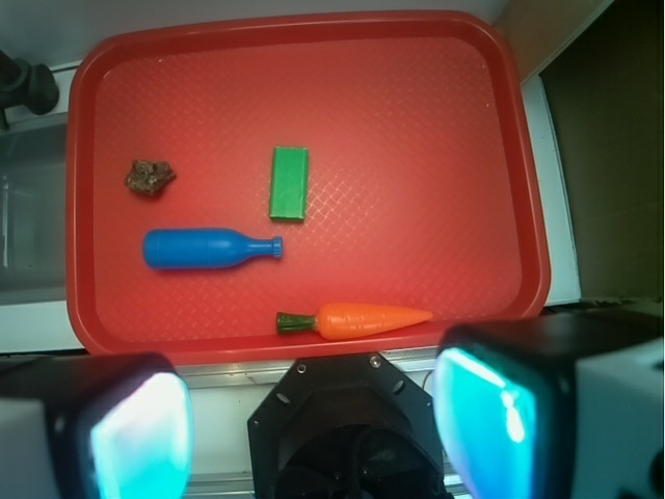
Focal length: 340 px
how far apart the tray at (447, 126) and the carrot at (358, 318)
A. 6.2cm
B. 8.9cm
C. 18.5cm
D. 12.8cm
C.

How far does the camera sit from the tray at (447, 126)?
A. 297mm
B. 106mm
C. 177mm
A.

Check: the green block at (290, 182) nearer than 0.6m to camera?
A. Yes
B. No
A.

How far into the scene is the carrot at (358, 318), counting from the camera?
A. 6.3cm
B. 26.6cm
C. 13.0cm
B.

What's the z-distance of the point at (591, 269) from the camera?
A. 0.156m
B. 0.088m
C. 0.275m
C.

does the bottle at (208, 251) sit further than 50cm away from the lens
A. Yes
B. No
B.

